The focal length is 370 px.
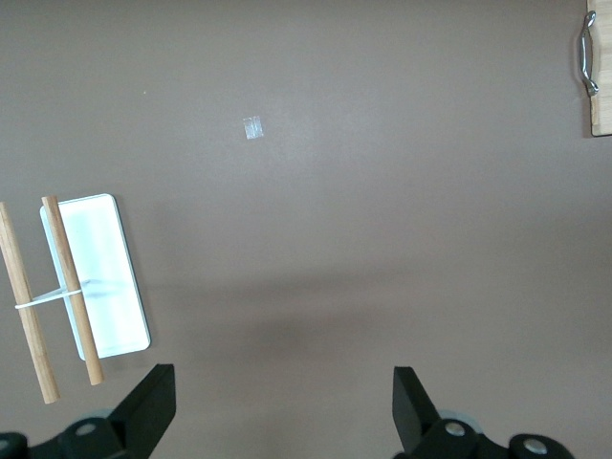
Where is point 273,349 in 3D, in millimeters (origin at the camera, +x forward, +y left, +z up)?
(574, 54, -180)

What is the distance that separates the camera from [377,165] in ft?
1.800

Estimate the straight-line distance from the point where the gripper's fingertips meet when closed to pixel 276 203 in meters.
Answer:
0.402

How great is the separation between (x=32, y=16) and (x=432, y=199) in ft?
2.042

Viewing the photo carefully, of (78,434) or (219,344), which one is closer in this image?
(78,434)

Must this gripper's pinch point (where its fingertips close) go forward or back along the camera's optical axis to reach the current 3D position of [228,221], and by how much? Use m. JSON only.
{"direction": "forward", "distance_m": 0.386}

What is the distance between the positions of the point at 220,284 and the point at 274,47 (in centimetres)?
35.5

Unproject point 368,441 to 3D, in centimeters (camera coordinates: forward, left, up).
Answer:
(59.5, -9.6, -33.6)

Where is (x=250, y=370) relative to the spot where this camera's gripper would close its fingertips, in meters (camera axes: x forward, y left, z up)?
(0.412, 0.082, -0.151)

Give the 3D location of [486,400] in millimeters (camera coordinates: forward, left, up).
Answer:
(594, -286, -269)

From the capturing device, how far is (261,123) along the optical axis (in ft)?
1.762

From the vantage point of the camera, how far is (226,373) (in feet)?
1.887

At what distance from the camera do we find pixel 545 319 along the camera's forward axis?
583mm

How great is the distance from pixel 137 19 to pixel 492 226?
1.967ft

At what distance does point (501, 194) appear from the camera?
559mm

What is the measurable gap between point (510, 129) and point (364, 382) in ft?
1.461

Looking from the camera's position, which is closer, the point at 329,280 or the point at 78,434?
the point at 78,434

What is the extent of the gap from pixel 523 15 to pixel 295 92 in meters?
0.350

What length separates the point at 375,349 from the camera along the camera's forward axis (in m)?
0.579

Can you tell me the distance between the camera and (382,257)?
0.564 metres

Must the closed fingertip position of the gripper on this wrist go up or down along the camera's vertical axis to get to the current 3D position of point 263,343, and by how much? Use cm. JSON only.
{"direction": "down", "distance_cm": 10.8}

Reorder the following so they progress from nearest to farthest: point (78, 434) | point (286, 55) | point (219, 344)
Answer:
point (78, 434), point (286, 55), point (219, 344)

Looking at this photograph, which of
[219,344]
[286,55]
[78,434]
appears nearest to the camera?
[78,434]

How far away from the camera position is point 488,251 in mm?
568

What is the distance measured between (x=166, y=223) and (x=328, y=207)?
0.789 feet

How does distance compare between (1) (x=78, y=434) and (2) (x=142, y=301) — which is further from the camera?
(2) (x=142, y=301)

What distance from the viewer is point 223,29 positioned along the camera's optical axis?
1.710ft
